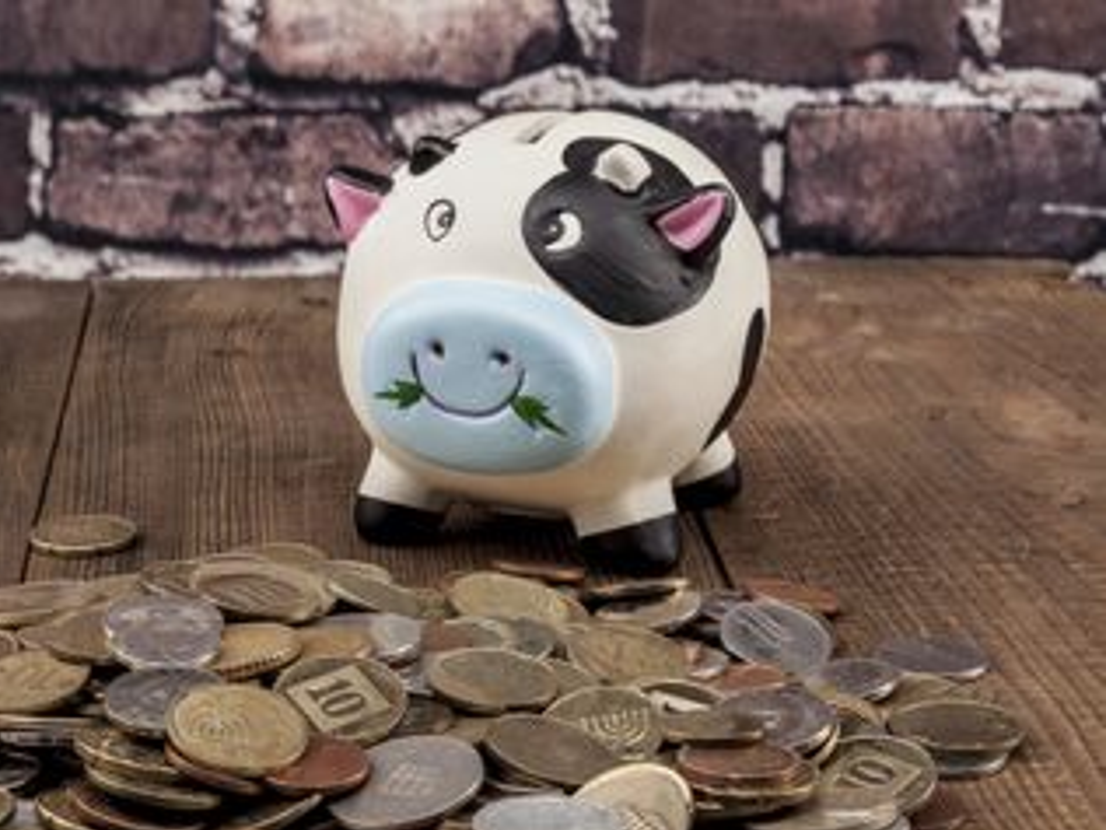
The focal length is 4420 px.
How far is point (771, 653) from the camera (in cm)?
75.0
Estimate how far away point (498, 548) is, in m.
0.830
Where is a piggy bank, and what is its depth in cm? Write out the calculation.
Location: (547, 330)
Opposite edges: (449, 138), (670, 565)
Apparent span = sqrt((670 - 449)^2 + (565 - 138)^2) = 481 px
True span: about 8.6 cm
Depth = focal length * true span / apparent span = 4420 * 8.6 / 481 = 79.0 cm
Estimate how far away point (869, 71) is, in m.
1.145
